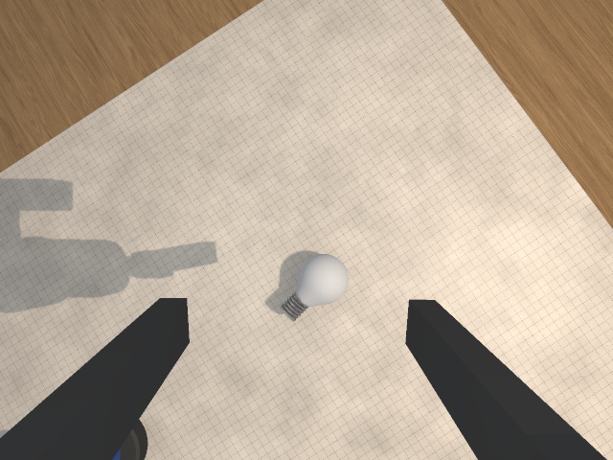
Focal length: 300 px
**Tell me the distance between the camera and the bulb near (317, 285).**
approx. 33.4 centimetres

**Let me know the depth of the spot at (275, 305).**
approx. 39.3 centimetres

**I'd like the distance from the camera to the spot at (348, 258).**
approx. 39.2 centimetres

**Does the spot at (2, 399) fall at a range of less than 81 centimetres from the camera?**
yes

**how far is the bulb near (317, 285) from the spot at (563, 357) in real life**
approx. 32.1 centimetres

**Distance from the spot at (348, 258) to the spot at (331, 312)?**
approx. 7.3 centimetres

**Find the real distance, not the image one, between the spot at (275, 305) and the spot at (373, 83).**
approx. 32.2 centimetres

